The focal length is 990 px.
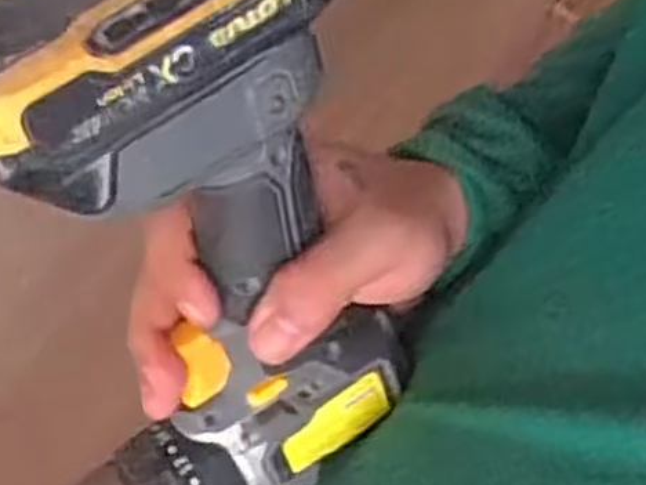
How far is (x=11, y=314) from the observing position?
65.7cm

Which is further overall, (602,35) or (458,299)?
(602,35)

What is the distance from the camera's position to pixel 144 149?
26.8 centimetres

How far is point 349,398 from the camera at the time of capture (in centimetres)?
37.7

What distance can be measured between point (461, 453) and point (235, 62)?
14.3 cm

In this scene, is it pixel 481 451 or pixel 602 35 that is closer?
pixel 481 451

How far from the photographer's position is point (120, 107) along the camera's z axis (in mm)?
253

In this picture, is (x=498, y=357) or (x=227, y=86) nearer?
(x=227, y=86)

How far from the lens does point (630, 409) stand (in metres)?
0.270

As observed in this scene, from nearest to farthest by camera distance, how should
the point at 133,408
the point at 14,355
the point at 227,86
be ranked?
the point at 227,86 → the point at 14,355 → the point at 133,408

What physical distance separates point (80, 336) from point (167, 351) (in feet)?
1.318

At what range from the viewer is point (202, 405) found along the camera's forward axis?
358 millimetres

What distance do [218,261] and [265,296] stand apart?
0.068ft

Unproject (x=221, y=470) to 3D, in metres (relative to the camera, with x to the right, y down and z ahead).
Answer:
(-0.038, 0.084, 0.360)

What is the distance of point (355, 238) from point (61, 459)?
54.2 centimetres

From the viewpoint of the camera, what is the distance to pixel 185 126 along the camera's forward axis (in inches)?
10.70

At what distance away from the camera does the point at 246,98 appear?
0.280 meters

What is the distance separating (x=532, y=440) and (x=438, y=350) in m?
0.081

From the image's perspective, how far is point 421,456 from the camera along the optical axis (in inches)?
13.30

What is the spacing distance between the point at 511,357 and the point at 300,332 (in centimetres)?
7.0

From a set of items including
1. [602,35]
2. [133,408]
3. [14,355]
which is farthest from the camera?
[133,408]

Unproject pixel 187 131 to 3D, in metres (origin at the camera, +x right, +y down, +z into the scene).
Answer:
(-0.038, -0.030, 0.273)

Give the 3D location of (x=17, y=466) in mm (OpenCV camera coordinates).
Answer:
(-246, 180, 768)
